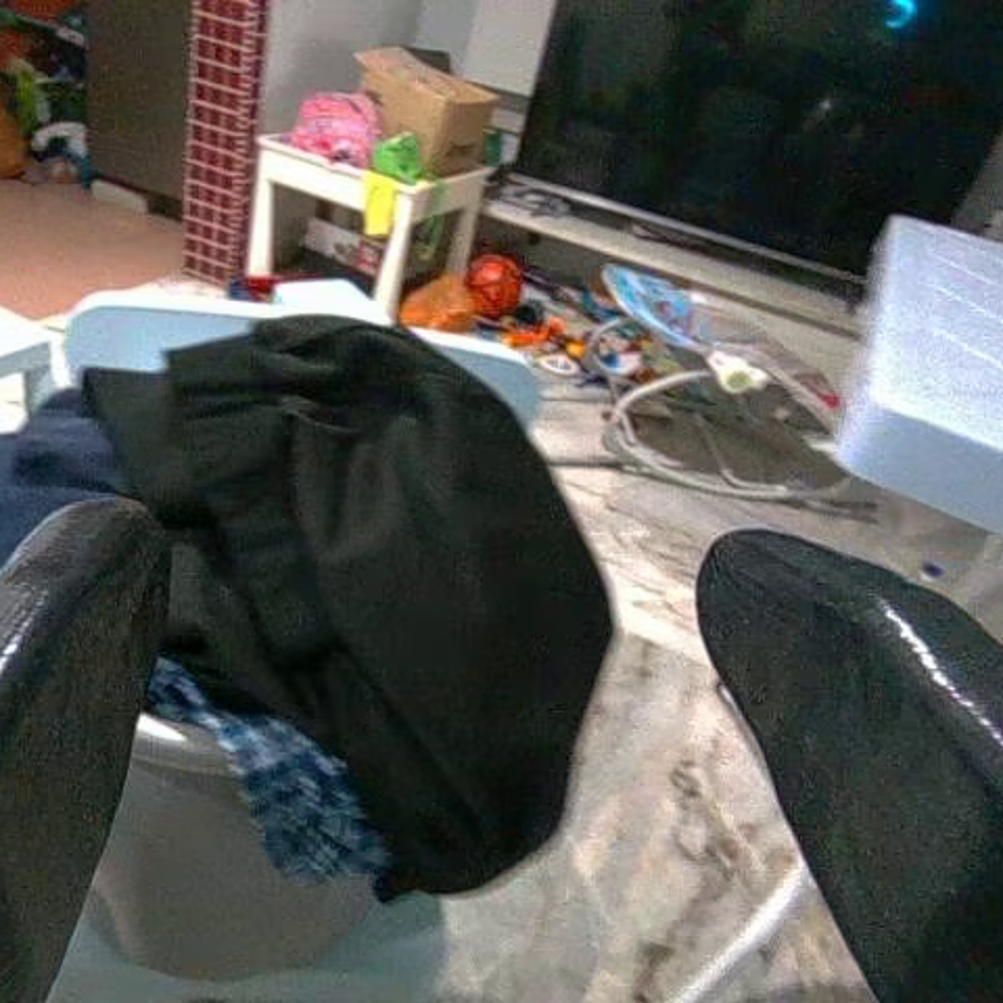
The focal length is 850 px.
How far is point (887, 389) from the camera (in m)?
0.455
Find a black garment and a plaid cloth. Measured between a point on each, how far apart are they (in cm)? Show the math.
Black garment: at (389, 586), depth ≈ 38.4 cm
Plaid cloth: at (320, 836), depth ≈ 39.1 cm
Difference in the image plane ≈ 12.2 cm
Depth difference = 39.1 − 38.4 = 0.7 cm
Distance = √(difference in the image plane² + depth difference²) = √(12.2² + 0.7²) = 12.2 cm
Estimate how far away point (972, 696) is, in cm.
6.2
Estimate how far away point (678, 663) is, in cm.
139.3
